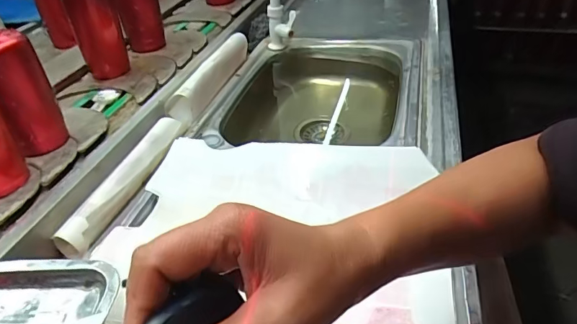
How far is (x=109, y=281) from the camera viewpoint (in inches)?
14.82

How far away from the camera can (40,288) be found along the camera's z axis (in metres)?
0.393

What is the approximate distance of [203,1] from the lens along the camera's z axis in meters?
1.300

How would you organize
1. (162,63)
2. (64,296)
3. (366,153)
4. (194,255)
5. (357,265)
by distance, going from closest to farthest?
(194,255)
(357,265)
(64,296)
(366,153)
(162,63)

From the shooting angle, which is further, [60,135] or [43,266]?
[60,135]

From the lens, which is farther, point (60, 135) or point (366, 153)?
point (60, 135)

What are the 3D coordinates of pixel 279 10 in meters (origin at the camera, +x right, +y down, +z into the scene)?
(-0.020, -0.325, 0.930)

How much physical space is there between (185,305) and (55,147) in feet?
1.802

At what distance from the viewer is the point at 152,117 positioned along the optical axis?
2.222 feet

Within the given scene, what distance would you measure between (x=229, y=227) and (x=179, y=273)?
2.9 centimetres

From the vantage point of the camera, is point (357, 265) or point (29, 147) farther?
point (29, 147)

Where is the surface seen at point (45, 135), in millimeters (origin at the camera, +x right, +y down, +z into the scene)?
(-353, -38, 632)

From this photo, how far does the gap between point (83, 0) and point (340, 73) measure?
1.823ft

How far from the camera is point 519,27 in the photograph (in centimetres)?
215.0

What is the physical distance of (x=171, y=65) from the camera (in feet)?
2.850

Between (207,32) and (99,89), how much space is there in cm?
35.2

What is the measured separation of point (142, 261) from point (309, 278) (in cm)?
7.4

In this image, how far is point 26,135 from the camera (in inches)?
23.92

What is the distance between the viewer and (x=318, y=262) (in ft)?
0.682

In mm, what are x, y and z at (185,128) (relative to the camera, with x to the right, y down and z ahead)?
(-169, -55, 712)

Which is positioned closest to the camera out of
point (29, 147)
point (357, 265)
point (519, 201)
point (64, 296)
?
point (357, 265)

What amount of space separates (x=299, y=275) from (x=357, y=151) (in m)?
0.378

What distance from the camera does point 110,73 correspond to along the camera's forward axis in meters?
0.876
